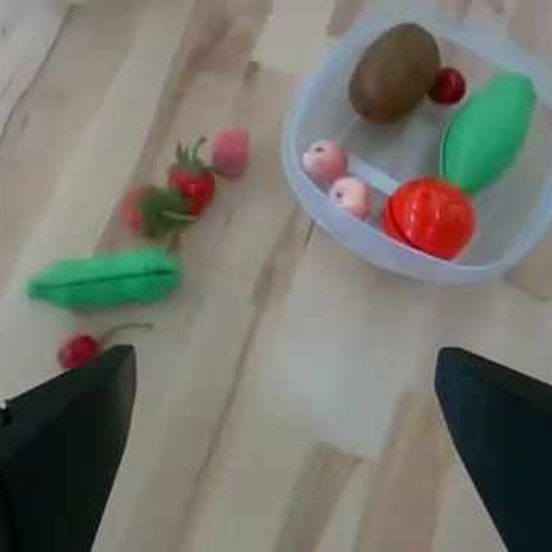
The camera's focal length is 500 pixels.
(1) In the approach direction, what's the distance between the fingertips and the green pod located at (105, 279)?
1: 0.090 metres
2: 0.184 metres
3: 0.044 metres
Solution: 2
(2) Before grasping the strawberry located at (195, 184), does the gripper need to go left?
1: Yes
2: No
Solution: 1
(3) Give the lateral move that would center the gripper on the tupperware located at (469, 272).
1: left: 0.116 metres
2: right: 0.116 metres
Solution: 2
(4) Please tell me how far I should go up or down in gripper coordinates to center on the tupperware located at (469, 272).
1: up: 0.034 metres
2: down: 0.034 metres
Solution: 2
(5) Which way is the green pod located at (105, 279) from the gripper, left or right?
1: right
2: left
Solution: 2
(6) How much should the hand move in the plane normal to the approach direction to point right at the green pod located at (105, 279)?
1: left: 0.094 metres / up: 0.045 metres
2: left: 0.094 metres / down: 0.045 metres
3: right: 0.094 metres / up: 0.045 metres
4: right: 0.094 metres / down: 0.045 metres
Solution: 2
